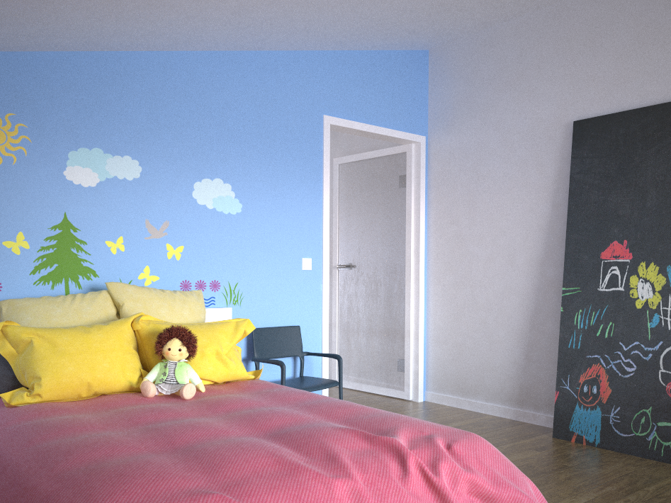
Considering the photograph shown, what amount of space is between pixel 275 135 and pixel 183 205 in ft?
2.72

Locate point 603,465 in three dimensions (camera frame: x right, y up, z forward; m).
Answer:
(1.43, -1.15, 3.29)

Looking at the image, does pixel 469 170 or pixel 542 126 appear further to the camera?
pixel 469 170

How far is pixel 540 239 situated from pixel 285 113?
1.91m

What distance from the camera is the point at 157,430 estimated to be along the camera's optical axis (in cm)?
214

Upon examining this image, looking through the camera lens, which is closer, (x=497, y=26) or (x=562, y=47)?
(x=562, y=47)

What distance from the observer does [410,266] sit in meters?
5.04

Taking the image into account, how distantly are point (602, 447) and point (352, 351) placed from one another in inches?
93.5

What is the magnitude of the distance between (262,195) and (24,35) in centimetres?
162

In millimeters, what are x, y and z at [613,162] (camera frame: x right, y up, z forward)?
(1686, 536, 3830)

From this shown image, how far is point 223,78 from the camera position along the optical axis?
3945 mm

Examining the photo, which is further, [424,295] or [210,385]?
[424,295]

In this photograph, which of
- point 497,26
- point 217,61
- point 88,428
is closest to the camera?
point 88,428

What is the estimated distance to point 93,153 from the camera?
11.3ft

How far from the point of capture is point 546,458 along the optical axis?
11.2 feet

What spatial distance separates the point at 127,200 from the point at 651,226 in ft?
9.76

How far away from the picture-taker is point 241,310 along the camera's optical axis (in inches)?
157

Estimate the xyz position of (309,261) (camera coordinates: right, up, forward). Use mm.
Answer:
(-180, -72, 4312)

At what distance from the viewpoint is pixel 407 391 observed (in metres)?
5.02

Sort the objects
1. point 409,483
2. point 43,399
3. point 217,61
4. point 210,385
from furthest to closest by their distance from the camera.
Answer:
point 217,61 > point 210,385 > point 43,399 > point 409,483

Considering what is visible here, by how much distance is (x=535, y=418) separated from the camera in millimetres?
4231

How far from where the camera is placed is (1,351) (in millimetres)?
2694

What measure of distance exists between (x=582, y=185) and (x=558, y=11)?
1200 millimetres
